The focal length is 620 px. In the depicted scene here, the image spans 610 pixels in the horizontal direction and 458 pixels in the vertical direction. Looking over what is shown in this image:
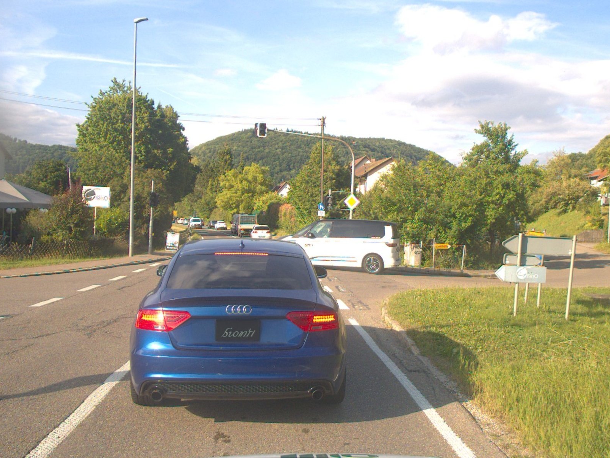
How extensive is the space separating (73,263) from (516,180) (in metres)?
18.9

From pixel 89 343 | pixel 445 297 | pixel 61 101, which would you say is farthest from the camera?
pixel 61 101

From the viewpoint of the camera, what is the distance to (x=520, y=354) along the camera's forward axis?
289 inches

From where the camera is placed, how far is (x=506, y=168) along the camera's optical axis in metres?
28.6

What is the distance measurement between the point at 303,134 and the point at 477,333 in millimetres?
23335

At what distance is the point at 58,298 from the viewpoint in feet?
44.6

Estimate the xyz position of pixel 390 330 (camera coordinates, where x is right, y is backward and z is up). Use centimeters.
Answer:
(130, -937, -147)

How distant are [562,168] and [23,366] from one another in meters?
81.1

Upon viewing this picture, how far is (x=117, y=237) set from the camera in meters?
38.5

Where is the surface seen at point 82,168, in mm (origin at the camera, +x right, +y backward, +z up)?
(-19755, -54432, 5085)

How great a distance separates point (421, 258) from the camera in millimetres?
25508

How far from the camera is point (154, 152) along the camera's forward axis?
6814 cm

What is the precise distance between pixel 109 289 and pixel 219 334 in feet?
38.9

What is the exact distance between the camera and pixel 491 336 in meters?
8.59

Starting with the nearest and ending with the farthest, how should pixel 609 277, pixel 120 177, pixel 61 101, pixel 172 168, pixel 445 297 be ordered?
pixel 445 297, pixel 609 277, pixel 61 101, pixel 120 177, pixel 172 168

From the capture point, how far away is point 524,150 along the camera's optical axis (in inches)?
1141

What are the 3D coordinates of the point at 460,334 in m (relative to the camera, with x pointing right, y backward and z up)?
(2.16, -8.57, -1.40)

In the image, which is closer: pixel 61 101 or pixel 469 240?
pixel 469 240

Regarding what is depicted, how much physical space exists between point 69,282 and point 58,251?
10.3 m

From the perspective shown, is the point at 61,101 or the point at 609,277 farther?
the point at 61,101

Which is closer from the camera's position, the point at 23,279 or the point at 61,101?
the point at 23,279

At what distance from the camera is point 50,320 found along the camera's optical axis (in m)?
10.4

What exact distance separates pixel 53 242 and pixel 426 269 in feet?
57.7
